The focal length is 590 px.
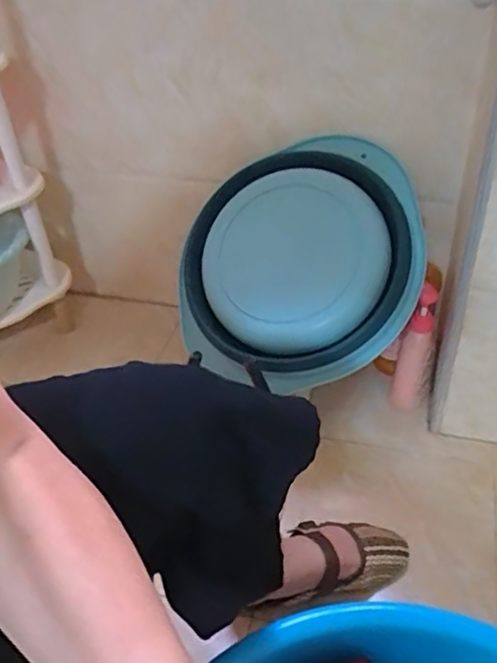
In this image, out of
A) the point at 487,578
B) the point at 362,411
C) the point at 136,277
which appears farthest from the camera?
the point at 136,277

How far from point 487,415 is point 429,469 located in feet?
0.40

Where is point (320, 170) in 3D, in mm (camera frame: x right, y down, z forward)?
(107, -238, 864)

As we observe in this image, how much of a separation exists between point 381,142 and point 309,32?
0.19m

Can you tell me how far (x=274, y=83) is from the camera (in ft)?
2.87

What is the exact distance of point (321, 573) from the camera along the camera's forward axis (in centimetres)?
70.7

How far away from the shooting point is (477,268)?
733mm

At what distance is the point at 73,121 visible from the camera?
3.371 feet

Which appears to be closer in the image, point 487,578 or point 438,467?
point 487,578

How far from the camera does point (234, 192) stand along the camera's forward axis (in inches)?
35.46

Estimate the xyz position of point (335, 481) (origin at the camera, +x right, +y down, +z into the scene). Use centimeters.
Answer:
(13.1, 22.4, 87.1)

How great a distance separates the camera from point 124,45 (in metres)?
0.91

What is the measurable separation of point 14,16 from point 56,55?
0.08 metres

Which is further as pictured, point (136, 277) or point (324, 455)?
point (136, 277)

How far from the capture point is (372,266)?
83.5 cm

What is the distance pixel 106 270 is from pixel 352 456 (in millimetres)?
624

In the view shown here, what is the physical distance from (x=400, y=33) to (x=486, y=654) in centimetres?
75.8

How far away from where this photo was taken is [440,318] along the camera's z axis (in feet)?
2.77

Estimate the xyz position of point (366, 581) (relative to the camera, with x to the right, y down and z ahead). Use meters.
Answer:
(0.150, 0.319, 0.740)

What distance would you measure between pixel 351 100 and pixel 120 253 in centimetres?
53.8

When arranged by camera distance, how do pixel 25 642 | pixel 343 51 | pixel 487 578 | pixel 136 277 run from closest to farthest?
pixel 25 642 < pixel 487 578 < pixel 343 51 < pixel 136 277

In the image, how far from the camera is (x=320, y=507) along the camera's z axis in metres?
0.84

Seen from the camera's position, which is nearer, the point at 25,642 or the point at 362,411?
the point at 25,642
